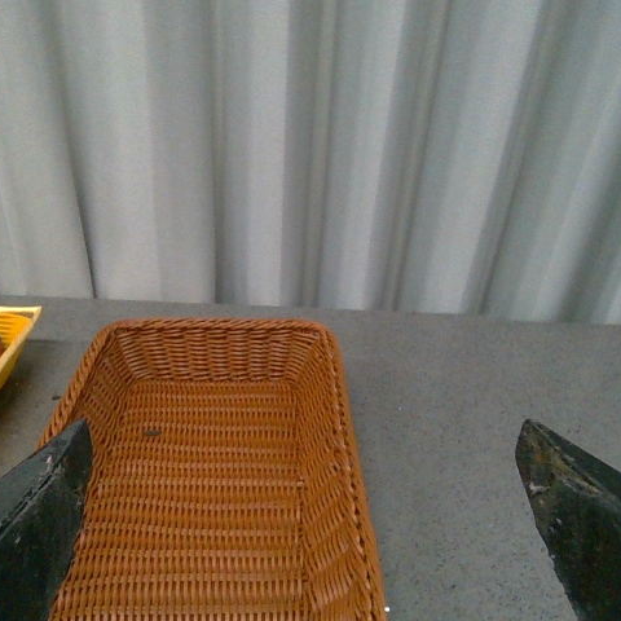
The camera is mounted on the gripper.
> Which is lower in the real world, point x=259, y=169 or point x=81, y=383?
Point x=81, y=383.
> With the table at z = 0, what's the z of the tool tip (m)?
0.271 m.
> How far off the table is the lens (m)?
0.341 m.
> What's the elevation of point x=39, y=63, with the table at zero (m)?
0.301 m.
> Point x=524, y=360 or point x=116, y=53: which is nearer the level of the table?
Point x=524, y=360.
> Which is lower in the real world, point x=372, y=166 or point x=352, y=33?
Point x=372, y=166.
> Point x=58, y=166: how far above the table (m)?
0.188 m.
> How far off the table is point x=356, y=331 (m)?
0.000 m.
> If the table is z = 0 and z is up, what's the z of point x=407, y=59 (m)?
0.308 m.
